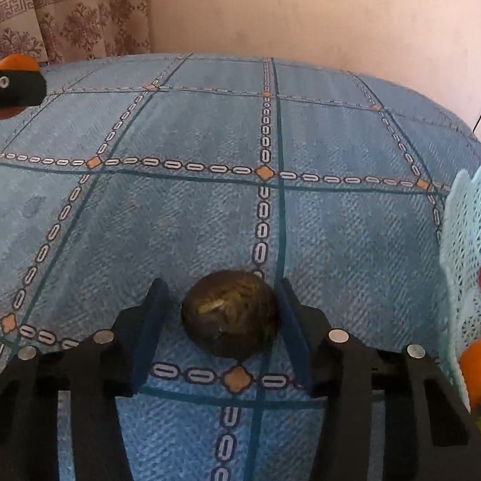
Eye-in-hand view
For the dark brownish-green round fruit at column 229, row 317 to get to the orange at column 18, row 61, it must be dragged across the image to the left.
Vertical direction in the photo, the orange at column 18, row 61 to the dark brownish-green round fruit at column 229, row 317: down.
